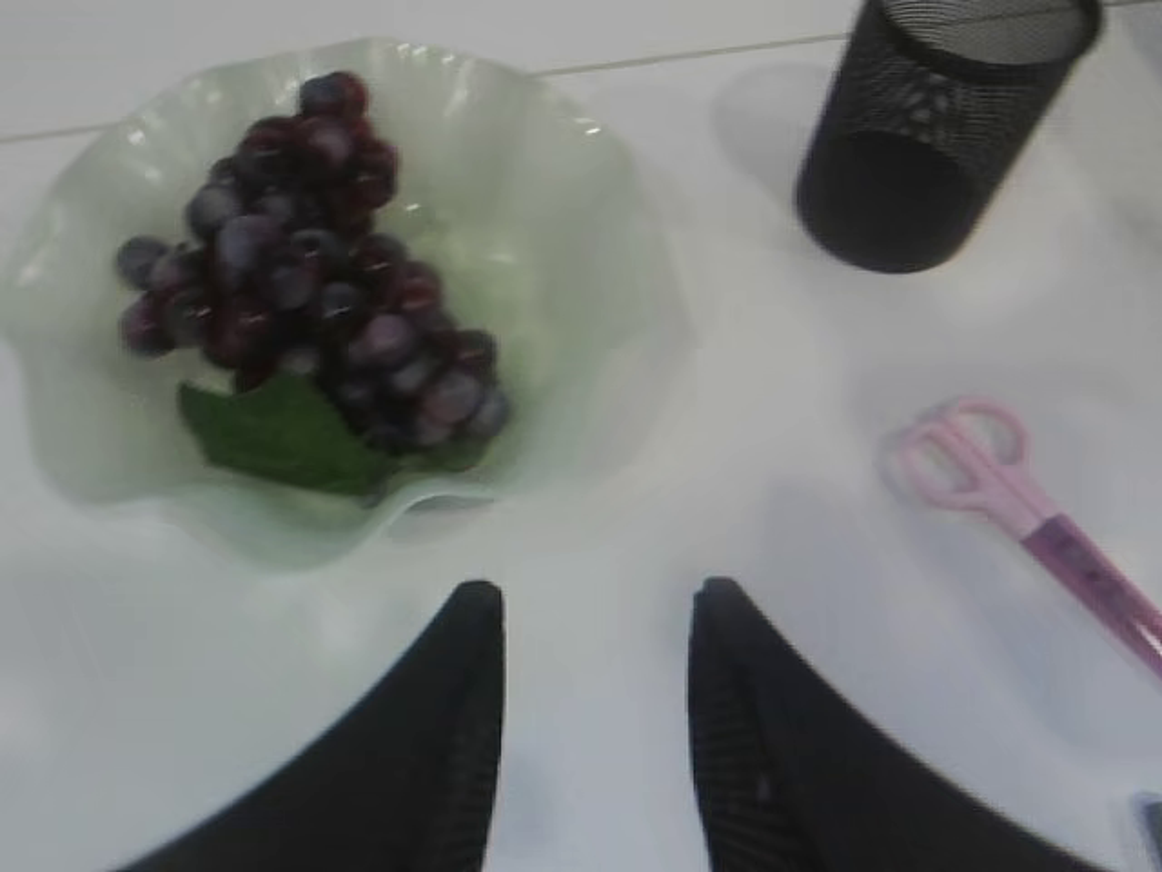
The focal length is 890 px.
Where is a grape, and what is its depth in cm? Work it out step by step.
Position in the image: (135, 262)
Opposite edges: (127, 281), (150, 237)
Size in pixels = √((150 − 127)² + (281 − 237)²) = 50 px
Actual size ≈ 1.7 cm
Depth = focal length × actual size / size in pixels = 890 × 1.7 / 50 = 30.3 cm
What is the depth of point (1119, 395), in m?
0.349
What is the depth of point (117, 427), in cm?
28.6
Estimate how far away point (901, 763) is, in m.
0.076
